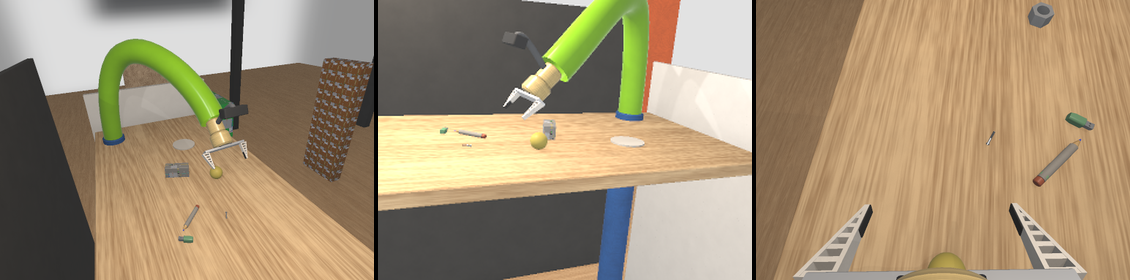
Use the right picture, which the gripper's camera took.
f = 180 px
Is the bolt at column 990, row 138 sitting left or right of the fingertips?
Right.
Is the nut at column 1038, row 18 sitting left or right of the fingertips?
Right.
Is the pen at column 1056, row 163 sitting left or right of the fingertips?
Right.
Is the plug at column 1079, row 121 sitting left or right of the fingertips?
Right.
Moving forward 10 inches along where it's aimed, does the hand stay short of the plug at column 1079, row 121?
No.
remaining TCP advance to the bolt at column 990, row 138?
0.116 meters.
